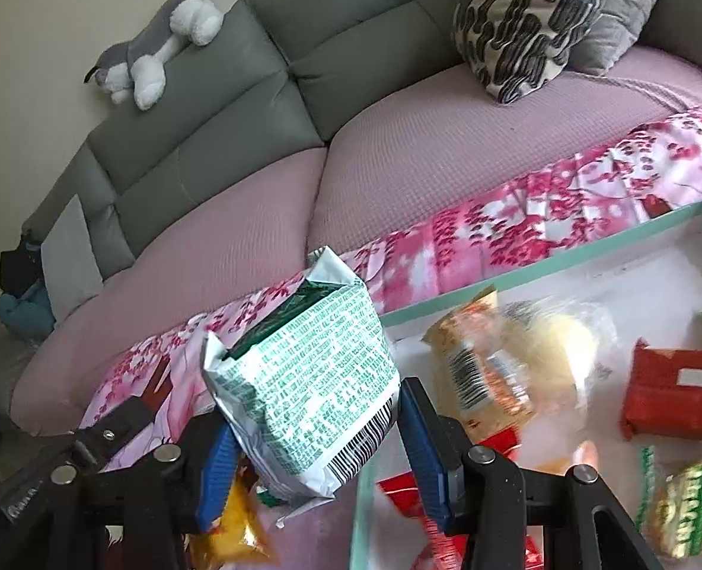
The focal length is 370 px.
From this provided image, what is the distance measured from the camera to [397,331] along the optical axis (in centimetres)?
28.2

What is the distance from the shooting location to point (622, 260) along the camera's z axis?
0.216 metres

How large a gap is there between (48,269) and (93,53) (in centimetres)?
91.6

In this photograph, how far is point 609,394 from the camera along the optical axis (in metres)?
0.169

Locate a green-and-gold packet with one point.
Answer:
[698, 504]

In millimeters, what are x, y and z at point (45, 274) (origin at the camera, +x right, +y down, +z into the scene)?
(-1276, -51, 1138)

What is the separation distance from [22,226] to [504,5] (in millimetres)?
2153

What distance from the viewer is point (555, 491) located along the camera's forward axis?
67 mm

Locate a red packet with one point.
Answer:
(682, 393)

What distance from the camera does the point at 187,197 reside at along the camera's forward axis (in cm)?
98.6

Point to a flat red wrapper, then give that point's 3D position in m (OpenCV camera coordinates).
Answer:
(437,556), at (0.041, 0.117, 0.123)

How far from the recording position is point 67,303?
1.110 m

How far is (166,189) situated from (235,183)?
0.252m

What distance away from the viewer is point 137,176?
108.4 centimetres

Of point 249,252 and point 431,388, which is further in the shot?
point 249,252

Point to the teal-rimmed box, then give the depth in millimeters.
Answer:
(540, 265), 235 millimeters

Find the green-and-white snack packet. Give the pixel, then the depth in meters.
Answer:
(315, 393), 0.095 meters

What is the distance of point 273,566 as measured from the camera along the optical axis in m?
0.193

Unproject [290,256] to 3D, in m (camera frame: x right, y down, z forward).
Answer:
(-0.093, -0.044, 0.558)

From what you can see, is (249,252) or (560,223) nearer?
(560,223)

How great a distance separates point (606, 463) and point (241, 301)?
0.437m

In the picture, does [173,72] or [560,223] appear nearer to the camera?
[560,223]

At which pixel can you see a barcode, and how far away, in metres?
(476,372), 0.183 metres
